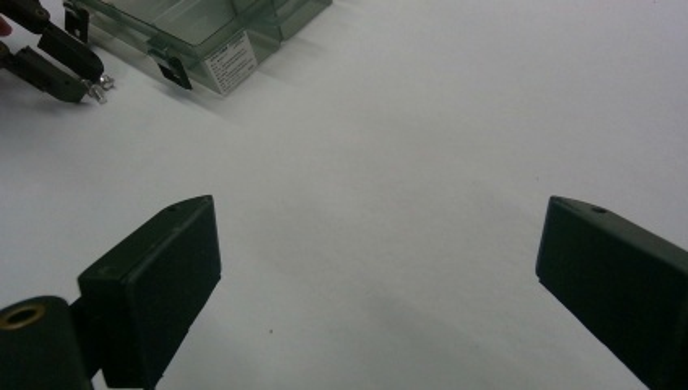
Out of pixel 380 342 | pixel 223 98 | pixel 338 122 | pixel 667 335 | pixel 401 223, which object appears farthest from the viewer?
pixel 223 98

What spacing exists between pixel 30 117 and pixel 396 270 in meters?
0.284

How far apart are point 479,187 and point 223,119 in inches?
6.49

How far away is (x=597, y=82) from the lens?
0.699 ft

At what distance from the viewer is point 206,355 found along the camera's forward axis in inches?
6.31

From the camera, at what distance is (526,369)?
143 mm

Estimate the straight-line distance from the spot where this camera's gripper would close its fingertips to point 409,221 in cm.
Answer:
7.4

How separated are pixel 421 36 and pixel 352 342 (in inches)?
8.22

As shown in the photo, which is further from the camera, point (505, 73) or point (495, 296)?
point (505, 73)

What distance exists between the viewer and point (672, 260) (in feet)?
0.197

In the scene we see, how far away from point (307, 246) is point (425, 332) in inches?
2.75

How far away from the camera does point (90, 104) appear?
0.256 metres

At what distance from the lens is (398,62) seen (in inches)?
9.48

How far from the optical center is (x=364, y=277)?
17.0cm

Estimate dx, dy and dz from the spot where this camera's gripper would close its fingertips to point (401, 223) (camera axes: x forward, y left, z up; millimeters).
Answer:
(69, -21, -8)

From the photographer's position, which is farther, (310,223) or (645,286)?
(310,223)

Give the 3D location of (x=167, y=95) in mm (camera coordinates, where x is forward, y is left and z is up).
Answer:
(251, 125, 71)

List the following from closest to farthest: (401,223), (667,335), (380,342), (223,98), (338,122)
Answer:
(667,335) → (380,342) → (401,223) → (338,122) → (223,98)

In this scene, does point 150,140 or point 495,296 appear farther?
point 150,140

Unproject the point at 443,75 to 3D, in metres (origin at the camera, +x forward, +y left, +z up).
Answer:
(0.230, -0.066, 0.078)

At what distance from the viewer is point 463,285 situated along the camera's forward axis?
0.534 ft

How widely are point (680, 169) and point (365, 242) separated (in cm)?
16.4

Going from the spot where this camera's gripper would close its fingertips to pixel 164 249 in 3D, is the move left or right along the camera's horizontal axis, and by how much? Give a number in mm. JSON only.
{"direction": "left", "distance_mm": 43}

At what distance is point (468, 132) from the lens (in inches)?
8.09

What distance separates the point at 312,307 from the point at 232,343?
4.0 cm

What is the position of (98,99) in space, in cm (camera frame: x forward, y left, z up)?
(25.5, 17.9, 6.9)

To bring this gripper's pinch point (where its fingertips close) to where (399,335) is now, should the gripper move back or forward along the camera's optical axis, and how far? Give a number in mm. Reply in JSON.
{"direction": "forward", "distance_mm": 43}
